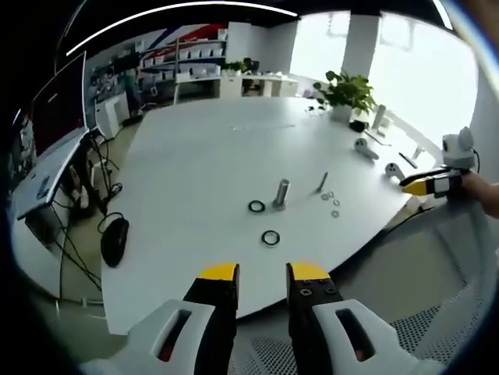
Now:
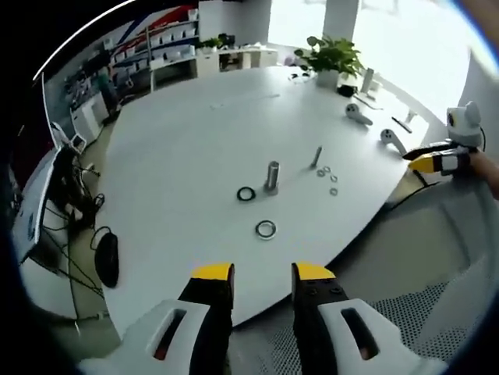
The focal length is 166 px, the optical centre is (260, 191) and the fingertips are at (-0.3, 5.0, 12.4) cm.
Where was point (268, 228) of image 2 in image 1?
[273, 237]
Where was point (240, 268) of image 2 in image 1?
[243, 269]
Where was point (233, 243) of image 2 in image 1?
[239, 248]
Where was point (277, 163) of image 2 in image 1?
[287, 181]
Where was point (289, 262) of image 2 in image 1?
[285, 263]
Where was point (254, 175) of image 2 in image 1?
[265, 192]
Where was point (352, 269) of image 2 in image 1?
[348, 283]
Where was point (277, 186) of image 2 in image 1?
[285, 203]
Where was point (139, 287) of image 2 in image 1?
[140, 274]
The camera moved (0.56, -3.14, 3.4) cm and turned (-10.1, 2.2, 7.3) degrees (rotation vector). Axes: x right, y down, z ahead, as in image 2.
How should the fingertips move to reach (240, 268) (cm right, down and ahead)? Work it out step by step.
Same point in image 1: (243, 269)
Lens distortion: small
Corrected for the turn = (243, 269) rotated by (10.1, -2.2, -7.3) degrees = (245, 238)
Parallax in y = 238 - 268 = -30 px
Pixels from centre = 238 - 191 = 47 px
Depth = (focal length * move down - pixels from centre * move ahead) / parallax = (166 * (-3.14) - 47 * 3.4) / (-30) = (-521.24 - 159.8) / (-30) = -681.04 / (-30) = 22.7 cm
Right of the camera ≈ -3.0 cm
Down from the camera ≈ 11.5 cm
Offset = (right, down, depth) - fingertips = (-3.0, 11.5, 22.7) - (-0.3, 5.0, 12.4) = (-2.7, 6.5, 10.3) cm
Between the fingers? no
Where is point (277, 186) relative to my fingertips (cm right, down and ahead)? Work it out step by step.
Same point in image 1: (285, 203)
Lens distortion: small
Corrected for the turn = (285, 203) rotated by (10.1, -2.2, -7.3) degrees = (278, 171)
Parallax in y = 171 - 186 = -15 px
Pixels from centre = 171 - 191 = -20 px
Depth = (focal length * move down - pixels from centre * move ahead) / parallax = (166 * (-3.14) - (-20) * 3.4) / (-15) = (-521.24 - (-68)) / (-15) = -453.24 / (-15) = 30.2 cm
Right of the camera = (x - centre x) * depth / focal length = (277 - 260) * 30.2 / 166 = 3.1 cm
Down from the camera = (y - centre y) * depth / focal length = (186 - 191) * 30.2 / 166 = -0.9 cm
Offset = (right, down, depth) - fingertips = (3.1, -0.9, 30.2) - (-0.3, 5.0, 12.4) = (3.4, -5.9, 17.8) cm
Between the fingers? no
